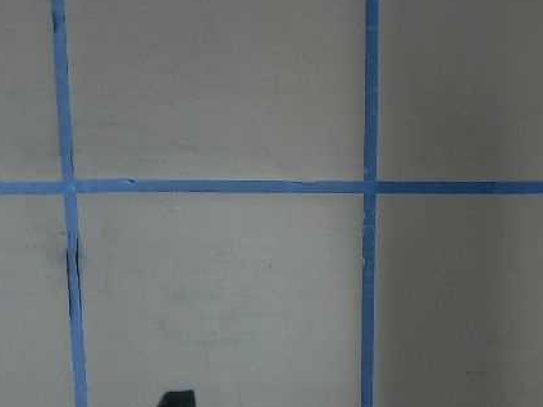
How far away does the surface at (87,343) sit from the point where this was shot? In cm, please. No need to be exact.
51 cm

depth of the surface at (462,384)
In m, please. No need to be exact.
0.47 m

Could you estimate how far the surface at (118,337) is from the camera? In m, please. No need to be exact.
0.51 m

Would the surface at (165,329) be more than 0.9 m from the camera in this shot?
no

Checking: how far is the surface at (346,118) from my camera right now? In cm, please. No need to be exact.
45 cm

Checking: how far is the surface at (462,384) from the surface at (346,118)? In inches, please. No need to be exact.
9 in

